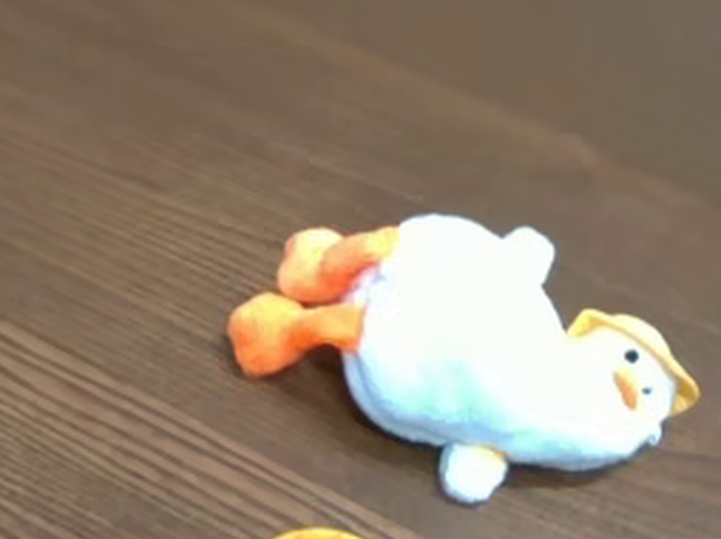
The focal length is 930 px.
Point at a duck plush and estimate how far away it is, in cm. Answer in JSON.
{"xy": [489, 384], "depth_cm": 30.9}
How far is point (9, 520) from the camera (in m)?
0.276
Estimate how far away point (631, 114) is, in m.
0.569
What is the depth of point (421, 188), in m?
0.491
